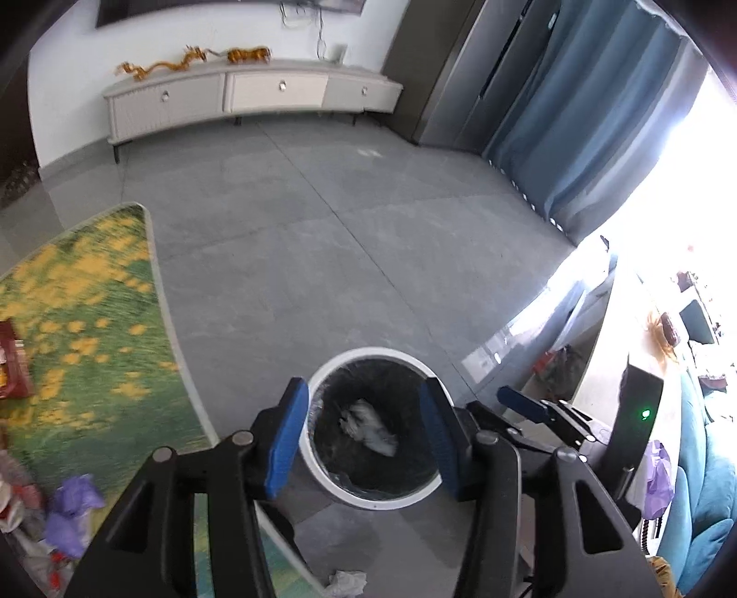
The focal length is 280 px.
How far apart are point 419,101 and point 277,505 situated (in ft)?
7.10

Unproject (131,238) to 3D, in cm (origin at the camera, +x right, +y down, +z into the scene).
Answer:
(-22.3, -6.8, 19.5)

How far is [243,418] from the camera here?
553mm

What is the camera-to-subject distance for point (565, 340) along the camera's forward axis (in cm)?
80.7

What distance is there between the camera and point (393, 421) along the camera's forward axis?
0.53 meters

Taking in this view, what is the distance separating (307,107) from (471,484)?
1.83 metres

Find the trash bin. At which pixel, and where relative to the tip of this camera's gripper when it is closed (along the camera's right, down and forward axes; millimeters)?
(375, 494), offset (15, 225, 205)

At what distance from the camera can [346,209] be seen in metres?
1.07

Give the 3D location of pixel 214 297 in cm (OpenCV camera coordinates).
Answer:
(-40.7, -3.4, 69.1)

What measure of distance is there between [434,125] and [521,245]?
1.02 metres

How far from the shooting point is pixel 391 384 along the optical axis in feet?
1.61

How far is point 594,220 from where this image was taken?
1.57 meters

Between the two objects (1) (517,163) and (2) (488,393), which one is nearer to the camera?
(2) (488,393)

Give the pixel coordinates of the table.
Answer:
(92,322)

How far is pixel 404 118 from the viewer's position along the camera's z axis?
5.452 feet

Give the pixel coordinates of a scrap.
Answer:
[345, 583]

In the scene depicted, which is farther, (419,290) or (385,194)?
(385,194)

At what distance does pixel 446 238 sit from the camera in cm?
116.5

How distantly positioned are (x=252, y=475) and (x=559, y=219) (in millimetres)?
2463

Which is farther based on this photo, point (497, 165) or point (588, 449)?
point (497, 165)
